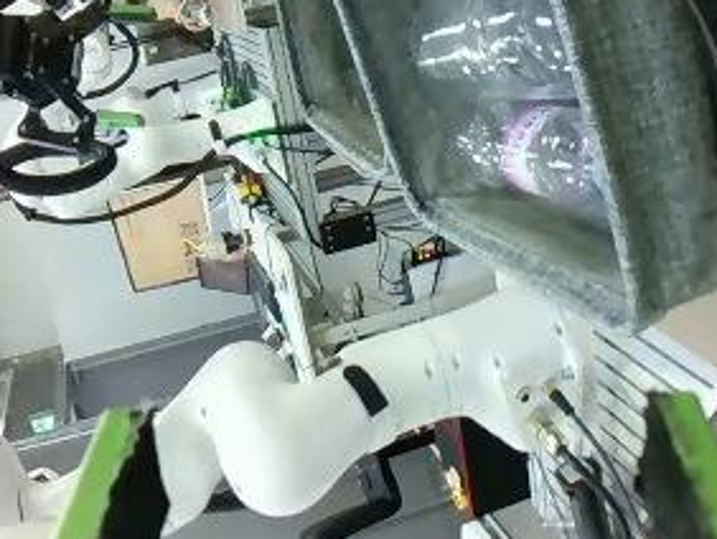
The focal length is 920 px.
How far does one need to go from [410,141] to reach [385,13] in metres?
0.091

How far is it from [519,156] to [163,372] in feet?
17.629

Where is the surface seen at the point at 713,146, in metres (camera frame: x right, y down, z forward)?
(0.151, -0.050, 0.368)

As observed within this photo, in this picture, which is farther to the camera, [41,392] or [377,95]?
[41,392]

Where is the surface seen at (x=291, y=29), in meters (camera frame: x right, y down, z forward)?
(-0.071, -0.248, 0.924)

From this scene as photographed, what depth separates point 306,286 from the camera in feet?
7.853

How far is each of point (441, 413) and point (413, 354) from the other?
2.95 inches

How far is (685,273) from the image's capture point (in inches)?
15.13

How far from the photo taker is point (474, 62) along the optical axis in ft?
1.765

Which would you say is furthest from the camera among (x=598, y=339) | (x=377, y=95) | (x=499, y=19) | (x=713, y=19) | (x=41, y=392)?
(x=41, y=392)

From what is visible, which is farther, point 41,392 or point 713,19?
point 41,392

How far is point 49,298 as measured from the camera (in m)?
5.818

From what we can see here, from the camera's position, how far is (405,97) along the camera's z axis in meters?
0.627

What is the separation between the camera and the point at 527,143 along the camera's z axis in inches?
20.10

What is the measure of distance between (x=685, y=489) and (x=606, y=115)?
10.14 inches

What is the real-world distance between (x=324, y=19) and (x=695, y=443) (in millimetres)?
849

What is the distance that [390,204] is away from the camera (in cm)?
240.2

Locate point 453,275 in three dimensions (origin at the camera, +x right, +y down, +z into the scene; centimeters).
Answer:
(26.2, 2.0, 251.5)

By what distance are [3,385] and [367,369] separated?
5480 mm

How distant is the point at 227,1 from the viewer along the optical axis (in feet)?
7.218

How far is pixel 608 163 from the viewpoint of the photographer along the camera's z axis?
35.7 centimetres

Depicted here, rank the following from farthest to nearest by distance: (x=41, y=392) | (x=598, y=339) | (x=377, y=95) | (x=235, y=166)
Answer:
(x=41, y=392), (x=235, y=166), (x=598, y=339), (x=377, y=95)

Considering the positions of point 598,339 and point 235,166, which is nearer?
point 598,339
